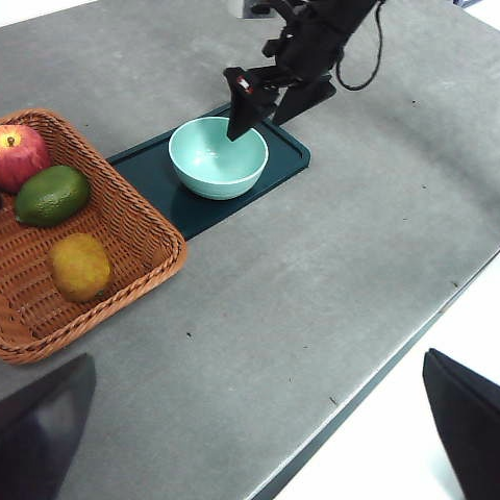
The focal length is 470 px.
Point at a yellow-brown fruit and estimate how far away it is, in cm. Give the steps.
Location: (81, 267)
Opposite edges: (70, 234), (91, 299)
Apparent size = sqrt((91 - 70)^2 + (299 - 234)^2) = 68 px
Physical size: about 6.9 cm
Distance = focal length * physical size / apparent size = 470 * 6.9 / 68 = 47.7 cm
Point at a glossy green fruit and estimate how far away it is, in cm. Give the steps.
Location: (51, 194)
Opposite edges: (17, 218), (85, 176)
Apparent size = sqrt((85 - 17)^2 + (218 - 176)^2) = 80 px
Physical size: about 8.3 cm
Distance = focal length * physical size / apparent size = 470 * 8.3 / 80 = 48.8 cm
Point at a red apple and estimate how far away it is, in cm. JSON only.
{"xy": [11, 155], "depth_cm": 50.5}
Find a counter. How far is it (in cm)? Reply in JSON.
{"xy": [357, 251], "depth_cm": 58.0}
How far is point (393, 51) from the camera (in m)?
0.872
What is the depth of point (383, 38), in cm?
89.6
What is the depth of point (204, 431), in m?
0.432
